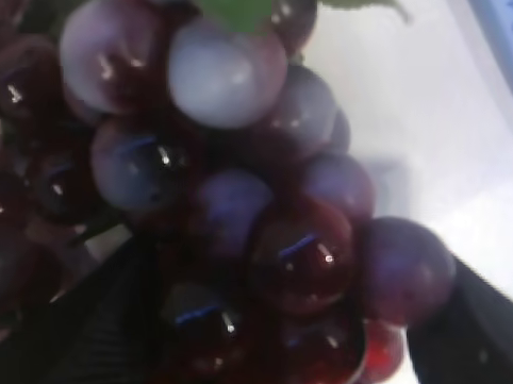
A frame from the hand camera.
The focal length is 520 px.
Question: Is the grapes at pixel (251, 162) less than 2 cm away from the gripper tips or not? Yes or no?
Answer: No.

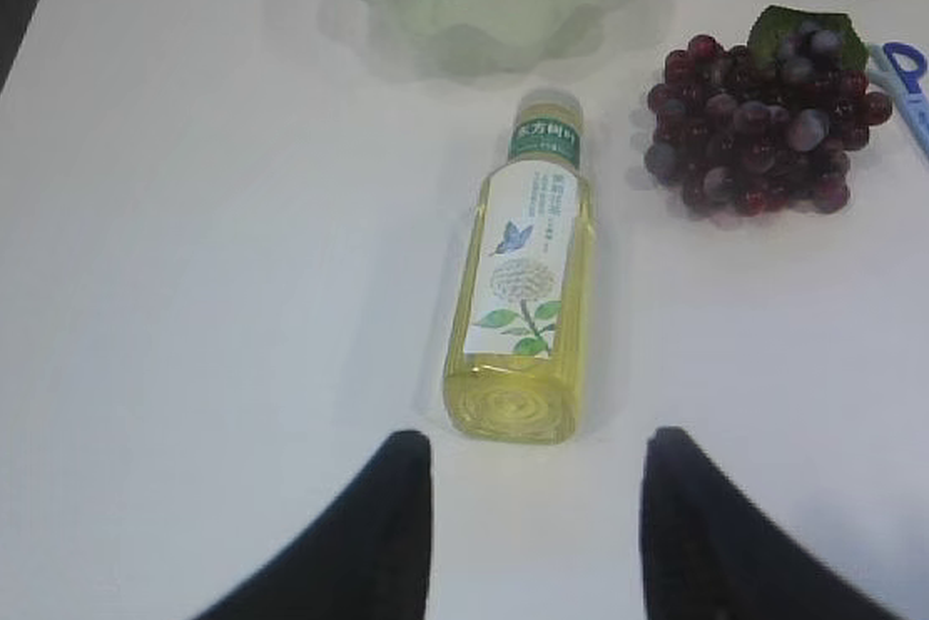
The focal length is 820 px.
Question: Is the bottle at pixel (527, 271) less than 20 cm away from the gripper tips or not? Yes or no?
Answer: No.

